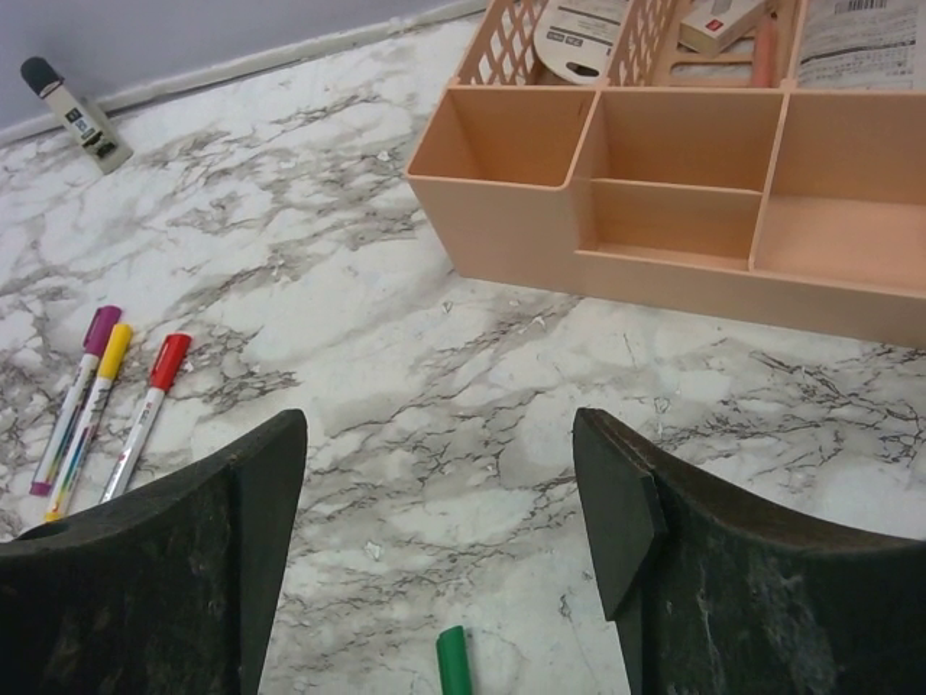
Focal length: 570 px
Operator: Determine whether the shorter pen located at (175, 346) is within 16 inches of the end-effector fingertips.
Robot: yes
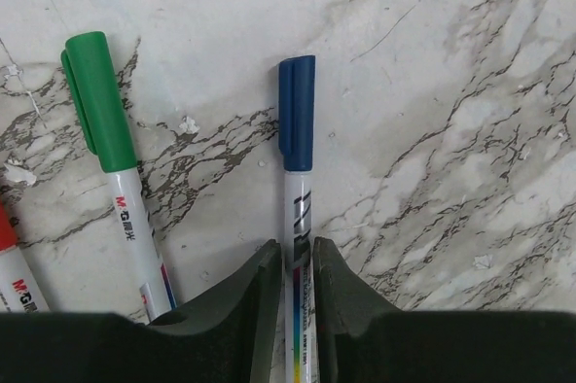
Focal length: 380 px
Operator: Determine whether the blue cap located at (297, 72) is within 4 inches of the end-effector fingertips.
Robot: yes
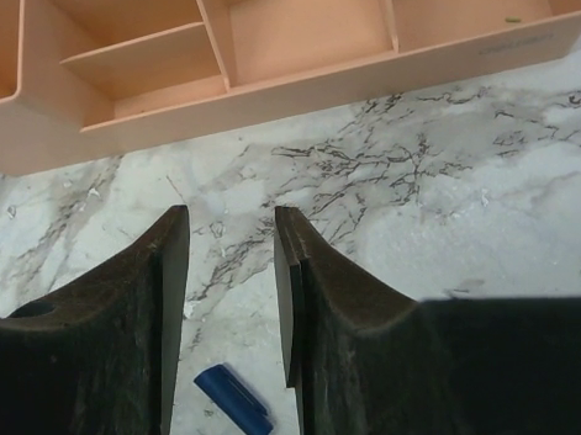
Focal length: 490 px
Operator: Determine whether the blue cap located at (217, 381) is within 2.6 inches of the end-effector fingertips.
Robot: no
